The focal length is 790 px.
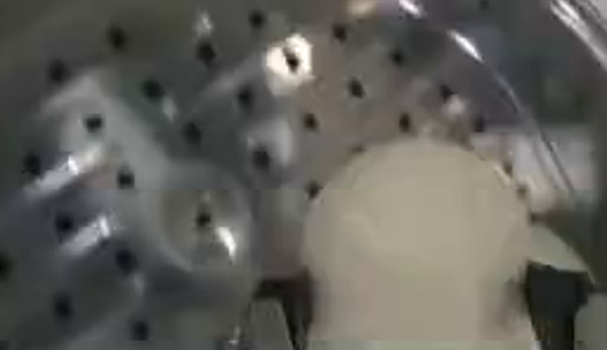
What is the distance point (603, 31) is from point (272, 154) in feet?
0.436

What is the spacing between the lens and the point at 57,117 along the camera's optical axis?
0.286 m

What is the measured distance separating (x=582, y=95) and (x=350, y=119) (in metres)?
0.092

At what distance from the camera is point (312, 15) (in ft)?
1.035

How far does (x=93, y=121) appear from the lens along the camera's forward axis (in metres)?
0.289

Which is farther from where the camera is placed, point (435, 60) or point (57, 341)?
point (435, 60)

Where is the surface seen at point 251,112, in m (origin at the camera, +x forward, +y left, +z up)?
(0.305, 0.019, 0.024)

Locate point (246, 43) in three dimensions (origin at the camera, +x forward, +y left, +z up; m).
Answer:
(0.307, 0.021, 0.051)

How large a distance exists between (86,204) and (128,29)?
6.6cm

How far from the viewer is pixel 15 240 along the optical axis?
277mm

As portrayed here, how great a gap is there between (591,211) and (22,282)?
0.706ft

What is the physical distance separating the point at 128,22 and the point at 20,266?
0.094m

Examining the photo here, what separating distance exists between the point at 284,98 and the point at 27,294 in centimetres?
11.4

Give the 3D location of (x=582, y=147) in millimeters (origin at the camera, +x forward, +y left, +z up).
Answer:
(309, -114, 11)

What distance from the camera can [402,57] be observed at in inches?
12.73

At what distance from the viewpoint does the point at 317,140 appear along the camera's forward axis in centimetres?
31.0

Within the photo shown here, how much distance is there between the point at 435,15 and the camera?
0.311 meters

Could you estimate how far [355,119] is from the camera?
31.5 cm

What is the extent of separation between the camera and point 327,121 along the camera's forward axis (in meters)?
0.312
